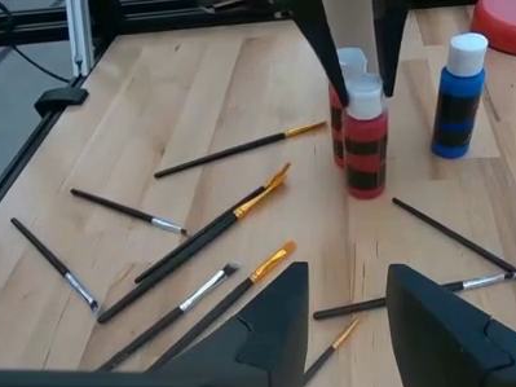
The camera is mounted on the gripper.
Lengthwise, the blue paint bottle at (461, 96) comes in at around 4.0 in.
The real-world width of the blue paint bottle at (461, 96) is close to 1.2 in.
